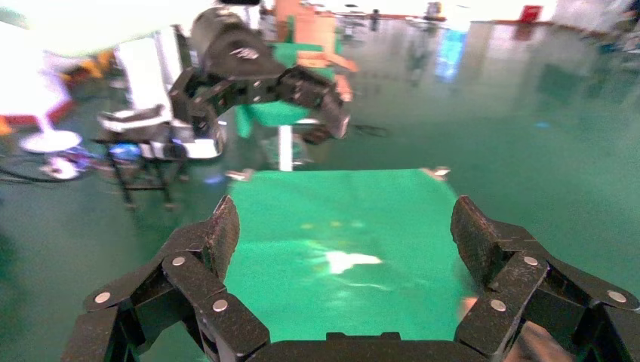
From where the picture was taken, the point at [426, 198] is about 947 millimetres away.
